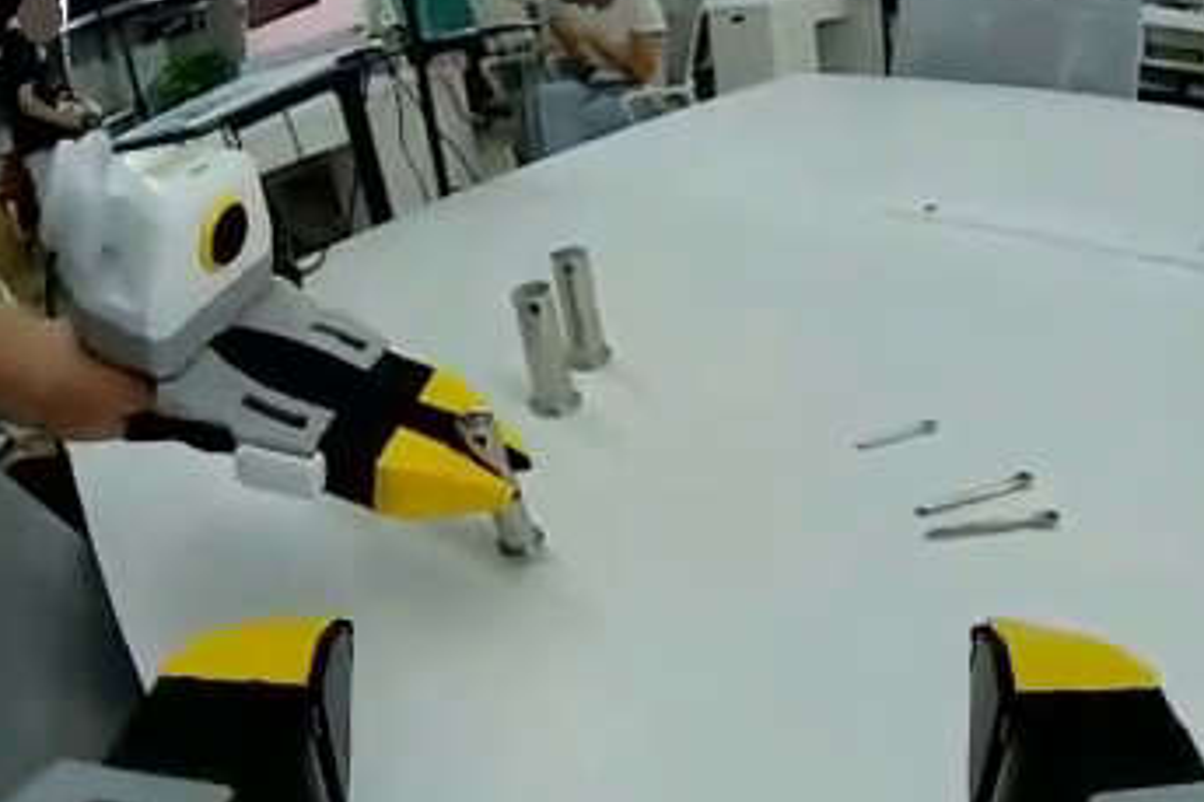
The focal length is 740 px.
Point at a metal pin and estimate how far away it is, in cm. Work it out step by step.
Location: (533, 299)
Edges: (535, 281), (557, 415)
Span in the image = √((557 − 535)² + (415 − 281)²) = 136 px
Real span ≈ 6.8 cm
Depth = focal length × real span ÷ span in the image = 740 × 6.8 ÷ 136 = 37.0 cm
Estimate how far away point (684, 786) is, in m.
0.18
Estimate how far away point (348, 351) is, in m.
0.27
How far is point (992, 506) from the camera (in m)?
0.26
